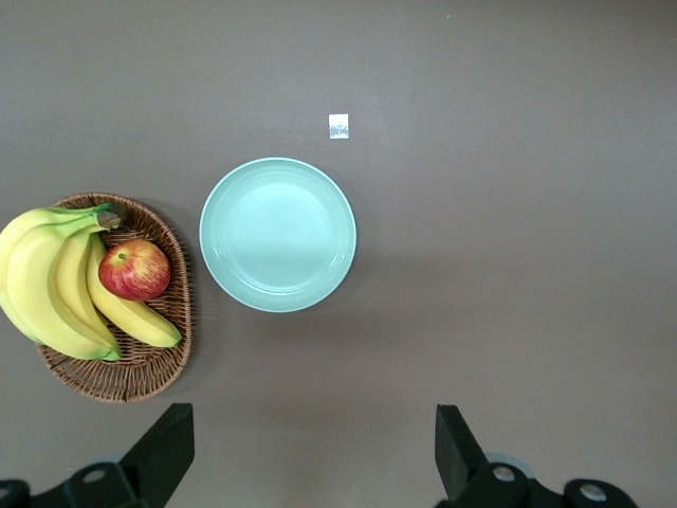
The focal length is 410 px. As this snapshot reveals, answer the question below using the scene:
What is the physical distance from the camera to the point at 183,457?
14.2 centimetres

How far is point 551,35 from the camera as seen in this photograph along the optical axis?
0.503m

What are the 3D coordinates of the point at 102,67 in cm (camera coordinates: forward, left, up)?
(50.0, 29.5, 23.6)

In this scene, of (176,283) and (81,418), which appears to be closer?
(176,283)

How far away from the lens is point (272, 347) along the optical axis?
0.573 m

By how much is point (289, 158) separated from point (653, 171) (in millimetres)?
480

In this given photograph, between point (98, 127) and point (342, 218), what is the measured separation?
0.328m

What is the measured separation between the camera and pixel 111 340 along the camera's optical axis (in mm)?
511

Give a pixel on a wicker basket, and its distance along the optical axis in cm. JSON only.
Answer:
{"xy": [138, 381], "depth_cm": 55.6}

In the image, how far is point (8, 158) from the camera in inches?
20.39

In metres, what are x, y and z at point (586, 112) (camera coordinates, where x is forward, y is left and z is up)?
(0.522, -0.315, 0.188)

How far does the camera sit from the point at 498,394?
1.948ft

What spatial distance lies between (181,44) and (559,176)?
50.8 centimetres

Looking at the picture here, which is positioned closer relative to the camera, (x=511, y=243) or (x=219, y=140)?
(x=219, y=140)

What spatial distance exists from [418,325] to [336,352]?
120 mm

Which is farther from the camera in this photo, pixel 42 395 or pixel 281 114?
pixel 42 395

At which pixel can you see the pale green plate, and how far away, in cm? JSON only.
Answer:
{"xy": [277, 236], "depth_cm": 53.7}

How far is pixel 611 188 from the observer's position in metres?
0.542

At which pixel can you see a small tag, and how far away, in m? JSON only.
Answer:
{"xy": [339, 126], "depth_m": 0.519}

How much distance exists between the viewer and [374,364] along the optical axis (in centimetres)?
58.1
